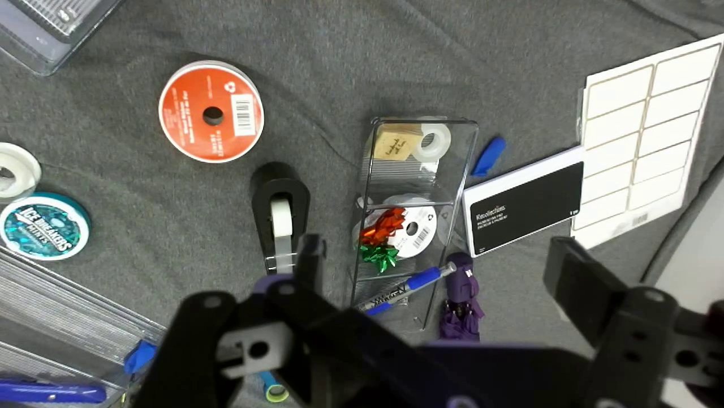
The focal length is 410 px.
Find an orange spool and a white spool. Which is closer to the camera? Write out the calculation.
Orange spool: at (198, 130), depth: about 41.8 cm
White spool: at (421, 241), depth: about 57.1 cm
Comparison: 41.8 < 57.1
Closer to the camera: orange spool
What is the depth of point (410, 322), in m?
0.695
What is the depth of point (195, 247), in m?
0.516
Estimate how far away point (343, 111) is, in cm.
48.1
